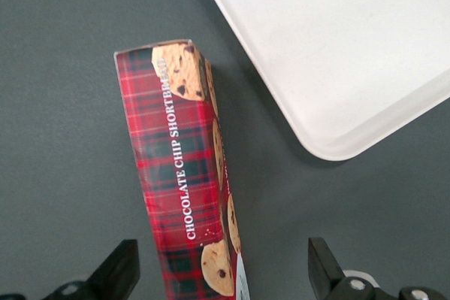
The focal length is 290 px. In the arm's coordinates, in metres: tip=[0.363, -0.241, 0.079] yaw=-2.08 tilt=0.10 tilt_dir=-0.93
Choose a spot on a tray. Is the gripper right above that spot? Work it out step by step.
Tray: pixel (356, 46)
Spot straight below the gripper: (220, 239)
Error right in the picture ≈ 0.106 m
Error up in the picture ≈ 0.123 m
Picture right, in the arm's axes = (cos(yaw), sin(yaw)) = (cos(-2.08), sin(-2.08)) = (-0.487, -0.873)
Picture up, in the arm's axes = (-sin(yaw), cos(yaw)) = (0.873, -0.487)
Move = error right × picture right + error up × picture up = 0.106 × (-0.487, -0.873) + 0.123 × (0.873, -0.487) = (0.056, -0.152) m
New position = tip + move = (0.363, -0.241) + (0.056, -0.152) = (0.419, -0.393) m
Distance to move = √(0.056² + (-0.152)²) = 0.162 m
Lined up (within 0.02 m)? 0.162 ≥ 0.02, so no
